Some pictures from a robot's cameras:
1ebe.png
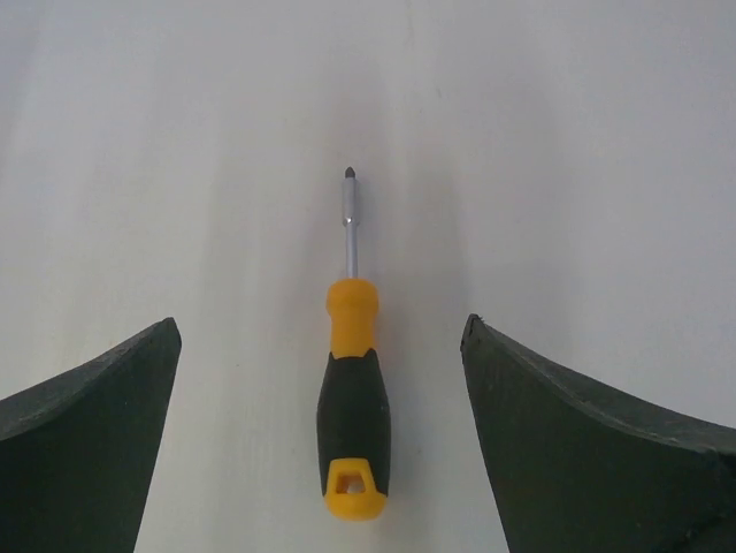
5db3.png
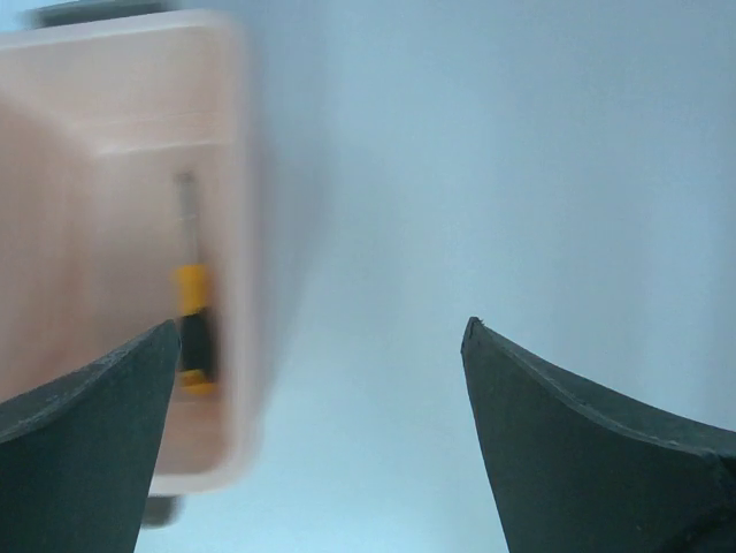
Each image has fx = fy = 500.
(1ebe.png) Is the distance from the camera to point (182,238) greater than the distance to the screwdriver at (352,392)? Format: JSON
{"result": true}

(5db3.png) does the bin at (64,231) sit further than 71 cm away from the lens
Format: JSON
{"result": false}

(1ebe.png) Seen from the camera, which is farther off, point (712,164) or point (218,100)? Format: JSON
{"result": "point (218,100)"}

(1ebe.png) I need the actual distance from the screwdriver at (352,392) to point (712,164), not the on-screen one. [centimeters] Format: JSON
{"result_cm": 21.4}

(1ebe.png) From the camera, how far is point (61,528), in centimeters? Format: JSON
{"result_cm": 7.9}

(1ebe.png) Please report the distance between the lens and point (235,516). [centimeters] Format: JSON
{"result_cm": 20.8}

